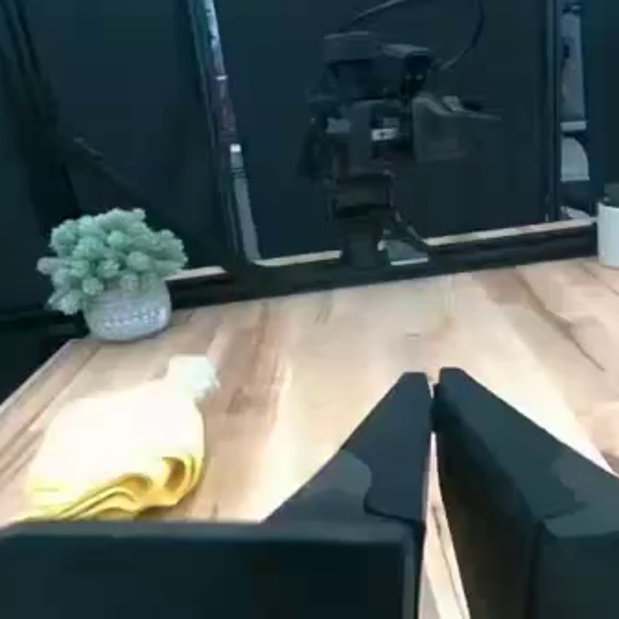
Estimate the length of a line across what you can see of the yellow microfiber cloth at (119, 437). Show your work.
Physical size ≈ 11.3 cm
Edge pixels: (45, 437), (203, 437)
Size in pixels = 203 - 45 = 158 px
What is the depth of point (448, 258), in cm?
77.4
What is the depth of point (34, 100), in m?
0.684
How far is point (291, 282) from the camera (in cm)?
77.2
